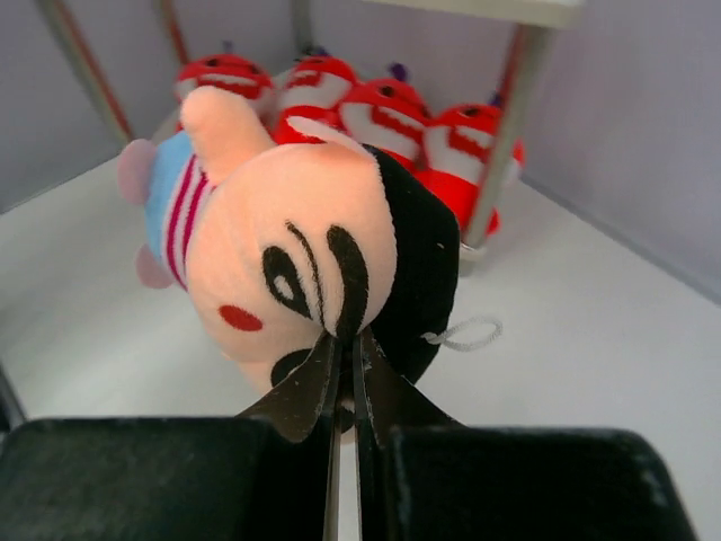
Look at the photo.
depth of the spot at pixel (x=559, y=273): 23.3 in
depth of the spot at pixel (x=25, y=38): 24.1 in
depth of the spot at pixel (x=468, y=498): 1.2 in
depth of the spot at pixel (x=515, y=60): 13.6 in
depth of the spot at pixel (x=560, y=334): 21.3 in
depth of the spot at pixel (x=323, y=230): 4.9 in
